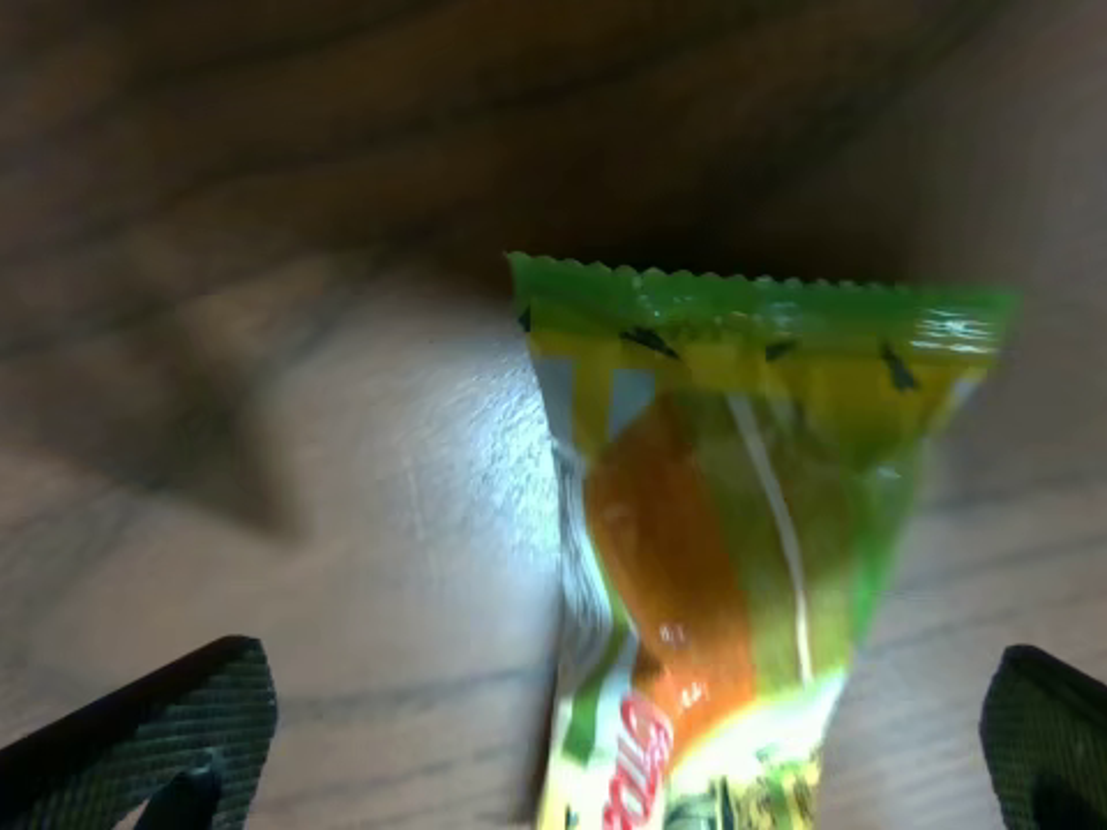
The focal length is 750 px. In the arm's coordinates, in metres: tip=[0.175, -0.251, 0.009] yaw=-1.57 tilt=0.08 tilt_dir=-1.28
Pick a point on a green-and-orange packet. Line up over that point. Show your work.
Green-and-orange packet: at (748, 395)
Where the gripper would land: (616, 680)
Gap right in the image ~ 0.015 m
Gap up in the image ~ 0.037 m
Image right, in the arm's axes = (cos(yaw), sin(yaw)) = (cos(-1.57), sin(-1.57)) = (0.001, -1.000)
Image up, in the arm's axes = (-sin(yaw), cos(yaw)) = (1.000, 0.001)
Move = gap right * image right + gap up * image up = 0.015 * (0.001, -1.000) + 0.037 * (1.000, 0.001) = (0.037, -0.015) m
New position = tip + move = (0.175, -0.251) + (0.037, -0.015) = (0.212, -0.266) m
Distance to move = sqrt(0.037**2 + (-0.015)**2) = 0.040 m
Already lined up (within 0.02 m)? 0.040 >= 0.02, so no
